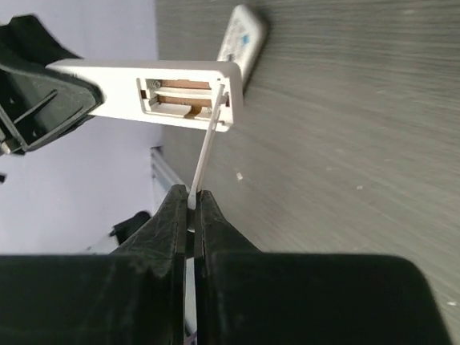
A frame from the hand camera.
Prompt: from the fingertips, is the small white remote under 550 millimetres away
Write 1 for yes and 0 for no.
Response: 1

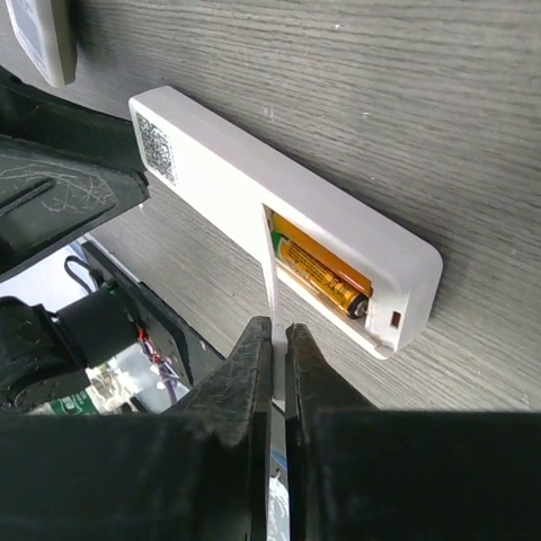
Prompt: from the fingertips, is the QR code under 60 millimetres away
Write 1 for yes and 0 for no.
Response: 0

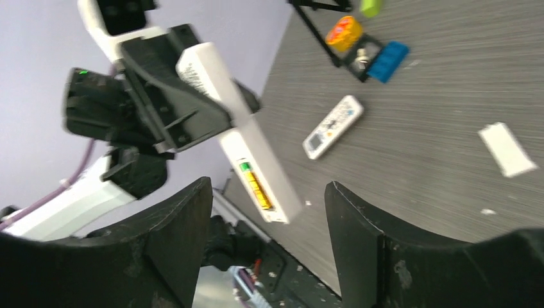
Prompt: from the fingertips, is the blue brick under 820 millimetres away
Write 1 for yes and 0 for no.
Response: 1

